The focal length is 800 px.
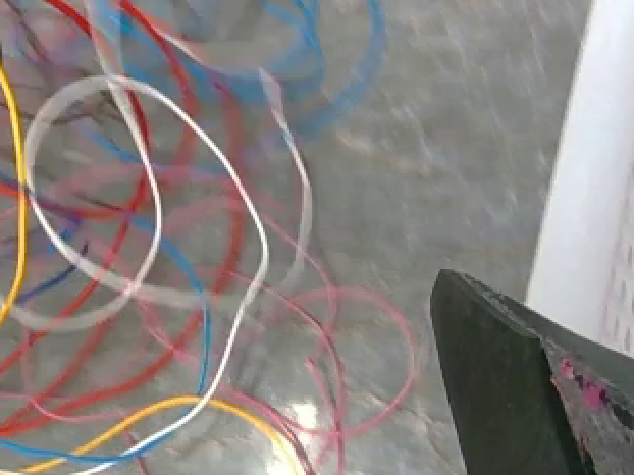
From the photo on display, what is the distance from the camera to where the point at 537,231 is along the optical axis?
0.33m

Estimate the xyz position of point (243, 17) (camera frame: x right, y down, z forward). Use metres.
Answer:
(-0.038, -0.113, 0.400)

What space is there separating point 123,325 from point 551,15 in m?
0.23

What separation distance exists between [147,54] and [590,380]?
1.163 ft

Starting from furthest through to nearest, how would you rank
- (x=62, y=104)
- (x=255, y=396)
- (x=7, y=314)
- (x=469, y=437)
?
(x=62, y=104) > (x=7, y=314) > (x=255, y=396) > (x=469, y=437)

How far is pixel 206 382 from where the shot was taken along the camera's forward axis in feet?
1.14

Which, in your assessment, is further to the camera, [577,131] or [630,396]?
[577,131]

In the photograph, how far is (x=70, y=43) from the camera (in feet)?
1.41

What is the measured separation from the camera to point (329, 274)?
1.135ft

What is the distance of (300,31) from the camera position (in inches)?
15.24

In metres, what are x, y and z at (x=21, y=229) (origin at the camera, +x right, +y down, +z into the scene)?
(-0.151, -0.004, 0.393)

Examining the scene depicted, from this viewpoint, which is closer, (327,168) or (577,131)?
(577,131)

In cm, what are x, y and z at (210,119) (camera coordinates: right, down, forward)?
(-5.2, -5.8, 38.7)

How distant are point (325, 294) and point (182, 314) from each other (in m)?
0.07

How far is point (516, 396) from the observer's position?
0.12 metres

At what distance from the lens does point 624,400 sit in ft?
0.30

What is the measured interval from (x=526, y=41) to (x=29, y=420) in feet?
0.93

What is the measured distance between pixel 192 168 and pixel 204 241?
39 mm

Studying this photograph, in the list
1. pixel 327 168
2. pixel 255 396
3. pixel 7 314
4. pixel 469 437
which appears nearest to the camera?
pixel 469 437

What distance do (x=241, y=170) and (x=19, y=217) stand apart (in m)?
0.13

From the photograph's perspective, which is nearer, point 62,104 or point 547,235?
point 547,235

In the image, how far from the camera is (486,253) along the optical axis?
0.33m

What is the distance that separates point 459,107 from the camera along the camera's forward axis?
351mm
